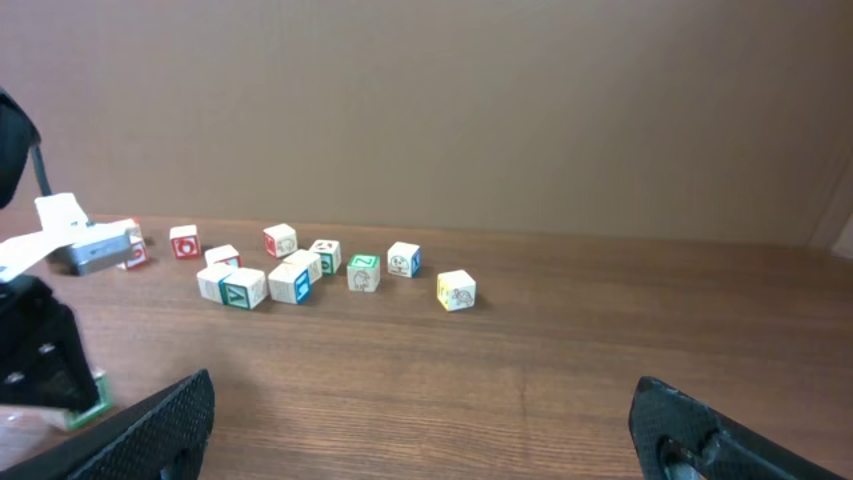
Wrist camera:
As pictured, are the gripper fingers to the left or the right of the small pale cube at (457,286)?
Left
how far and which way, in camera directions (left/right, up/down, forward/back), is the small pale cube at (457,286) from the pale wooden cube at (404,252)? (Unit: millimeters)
Right by 57mm; down by 32mm; back by 62mm
